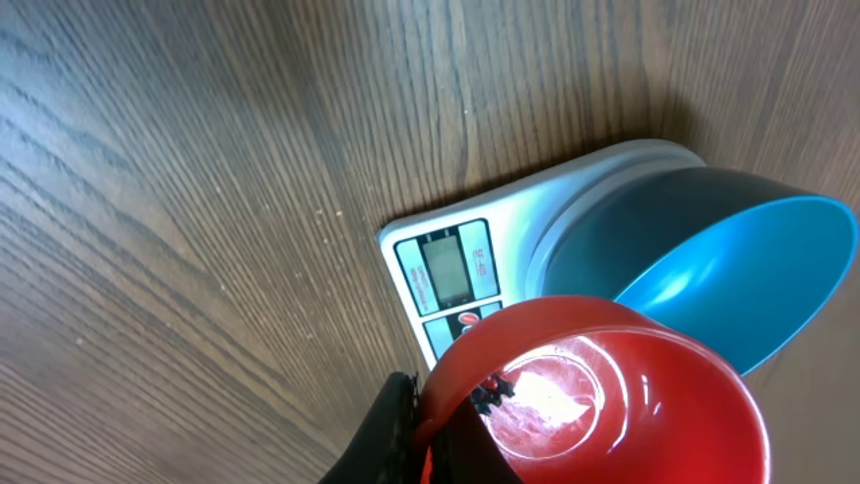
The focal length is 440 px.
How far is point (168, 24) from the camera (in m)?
0.170
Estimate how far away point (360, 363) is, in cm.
32.4
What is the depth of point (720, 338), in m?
0.288
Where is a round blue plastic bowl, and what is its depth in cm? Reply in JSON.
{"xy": [718, 249], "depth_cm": 28.3}
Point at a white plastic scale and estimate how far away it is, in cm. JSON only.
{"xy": [466, 250], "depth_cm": 25.9}
